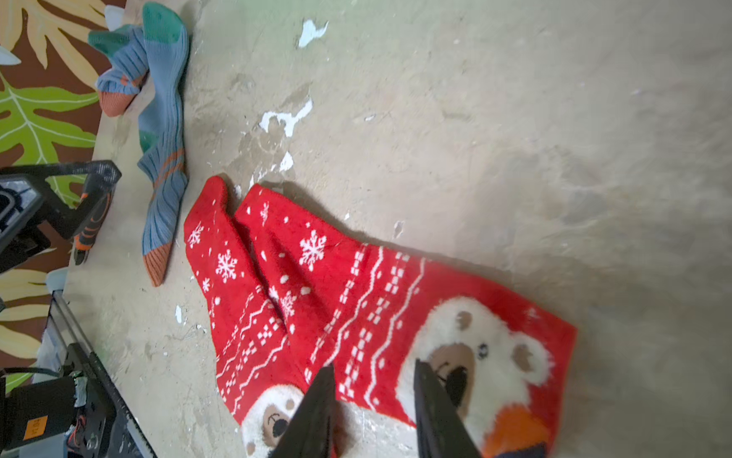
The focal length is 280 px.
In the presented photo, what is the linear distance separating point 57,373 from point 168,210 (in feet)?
1.146

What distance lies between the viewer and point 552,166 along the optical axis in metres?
0.120

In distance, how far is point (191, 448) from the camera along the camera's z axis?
252 millimetres

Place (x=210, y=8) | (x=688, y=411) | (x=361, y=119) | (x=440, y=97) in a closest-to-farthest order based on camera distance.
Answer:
(x=688, y=411)
(x=440, y=97)
(x=361, y=119)
(x=210, y=8)

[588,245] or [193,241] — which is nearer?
[588,245]

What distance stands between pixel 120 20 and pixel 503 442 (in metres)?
0.859

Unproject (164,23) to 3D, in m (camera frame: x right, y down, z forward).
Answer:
(-0.247, -0.235, 0.344)

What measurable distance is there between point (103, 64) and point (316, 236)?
0.700 metres

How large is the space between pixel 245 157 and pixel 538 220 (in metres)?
0.231

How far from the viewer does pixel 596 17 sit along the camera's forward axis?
0.115 meters

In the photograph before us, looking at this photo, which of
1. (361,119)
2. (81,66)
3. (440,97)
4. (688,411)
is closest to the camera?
(688,411)

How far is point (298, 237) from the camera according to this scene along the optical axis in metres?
0.190

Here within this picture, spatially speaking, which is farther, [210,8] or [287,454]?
[210,8]

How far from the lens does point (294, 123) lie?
0.718ft

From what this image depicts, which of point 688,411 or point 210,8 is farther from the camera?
point 210,8

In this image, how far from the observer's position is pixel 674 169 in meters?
0.098

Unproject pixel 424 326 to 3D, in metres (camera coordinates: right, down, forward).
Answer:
(0.026, 0.040, 0.126)

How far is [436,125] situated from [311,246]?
10.2cm

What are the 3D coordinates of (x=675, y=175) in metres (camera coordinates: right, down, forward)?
(0.110, -0.018, 0.098)

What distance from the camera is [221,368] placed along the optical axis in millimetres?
222

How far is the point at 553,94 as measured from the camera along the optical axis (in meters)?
0.122

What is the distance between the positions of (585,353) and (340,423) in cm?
13.2

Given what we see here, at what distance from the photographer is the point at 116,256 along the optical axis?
0.406 m
